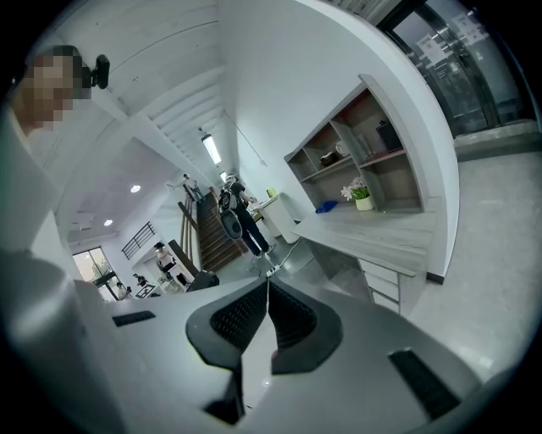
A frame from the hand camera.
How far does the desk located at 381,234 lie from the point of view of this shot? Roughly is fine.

18 in

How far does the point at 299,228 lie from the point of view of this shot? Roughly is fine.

44 in

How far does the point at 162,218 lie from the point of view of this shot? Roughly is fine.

118 in

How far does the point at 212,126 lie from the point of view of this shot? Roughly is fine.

84 in

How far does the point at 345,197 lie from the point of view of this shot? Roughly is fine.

37 in

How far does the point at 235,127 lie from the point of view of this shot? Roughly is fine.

82 in

